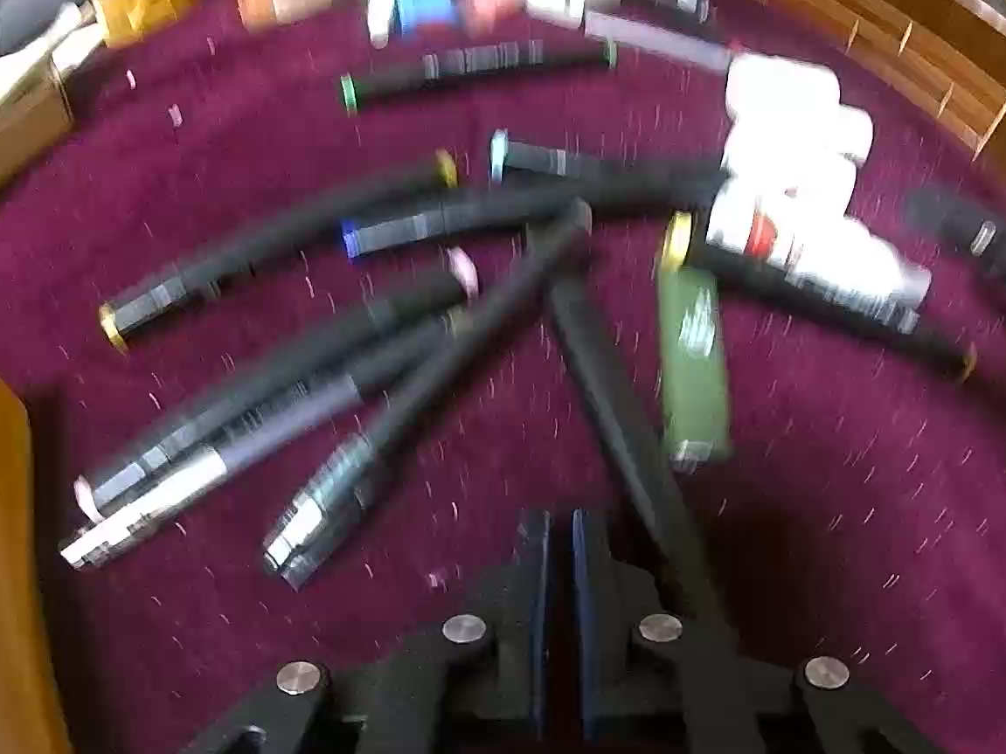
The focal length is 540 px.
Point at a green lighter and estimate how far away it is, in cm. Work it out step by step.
Position in the image: (695, 362)
Endpoints: (658, 343), (721, 338)
Apparent span = sqrt((721 - 658)^2 + (343 - 338)^2) = 63 px
Actual span: about 2.0 cm
Depth = focal length * actual span / apparent span = 540 * 2.0 / 63 = 17.1 cm
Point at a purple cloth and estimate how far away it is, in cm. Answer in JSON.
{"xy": [804, 475], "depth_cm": 15.8}
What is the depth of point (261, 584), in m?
0.123
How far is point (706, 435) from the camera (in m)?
0.150
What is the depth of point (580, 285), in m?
0.172
